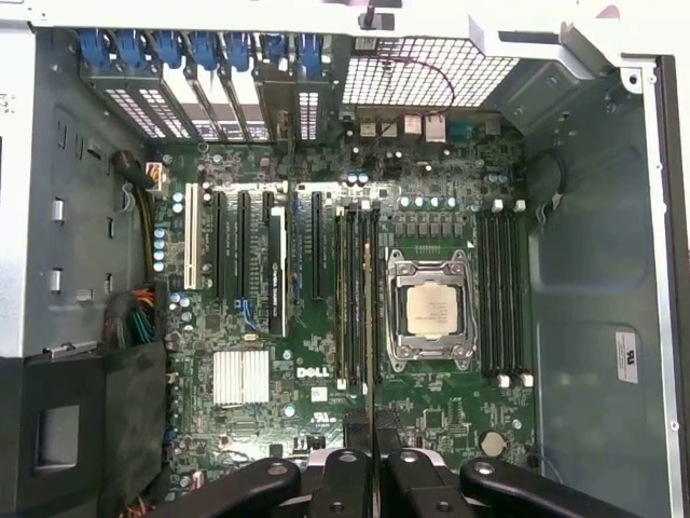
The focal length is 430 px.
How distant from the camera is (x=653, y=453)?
23.5cm

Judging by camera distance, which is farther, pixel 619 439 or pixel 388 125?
pixel 388 125

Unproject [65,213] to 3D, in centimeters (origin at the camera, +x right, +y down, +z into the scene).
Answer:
(-15.8, -2.9, 23.9)

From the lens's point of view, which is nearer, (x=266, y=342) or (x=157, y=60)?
(x=157, y=60)

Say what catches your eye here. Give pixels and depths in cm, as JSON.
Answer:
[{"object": "metal-framed processor socket", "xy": [431, 308], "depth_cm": 36.0}]

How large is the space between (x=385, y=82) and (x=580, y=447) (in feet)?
0.985

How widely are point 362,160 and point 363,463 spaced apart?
0.967 feet

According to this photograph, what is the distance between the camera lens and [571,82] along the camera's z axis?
255mm

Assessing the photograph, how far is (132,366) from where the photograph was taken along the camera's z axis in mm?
267

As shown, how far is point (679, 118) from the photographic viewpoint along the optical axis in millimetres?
231

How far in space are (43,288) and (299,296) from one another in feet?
0.603

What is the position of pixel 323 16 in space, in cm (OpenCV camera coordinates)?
(-1.1, -12.9, 22.0)

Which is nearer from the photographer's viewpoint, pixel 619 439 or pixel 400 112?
pixel 619 439

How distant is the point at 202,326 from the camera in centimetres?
35.1

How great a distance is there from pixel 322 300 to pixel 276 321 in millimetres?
77

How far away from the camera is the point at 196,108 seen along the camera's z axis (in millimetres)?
299

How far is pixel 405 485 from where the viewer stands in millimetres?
101

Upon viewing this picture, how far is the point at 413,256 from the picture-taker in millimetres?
369
